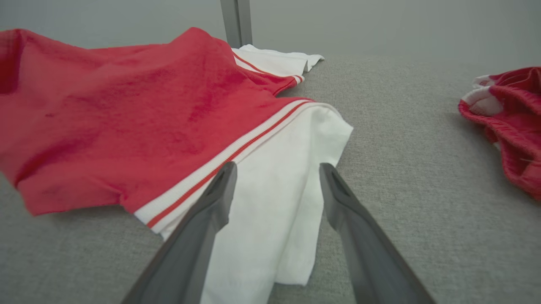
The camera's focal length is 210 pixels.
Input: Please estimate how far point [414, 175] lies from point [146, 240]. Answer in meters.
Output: approx. 0.179 meters
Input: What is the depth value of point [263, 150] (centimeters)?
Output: approx. 13.0 centimeters
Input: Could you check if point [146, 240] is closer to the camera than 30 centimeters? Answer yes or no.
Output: yes
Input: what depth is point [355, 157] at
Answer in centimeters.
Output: approx. 15.7 centimeters
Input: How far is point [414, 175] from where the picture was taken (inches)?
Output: approx. 5.8 inches
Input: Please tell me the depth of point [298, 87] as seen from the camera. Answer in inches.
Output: approx. 9.0 inches
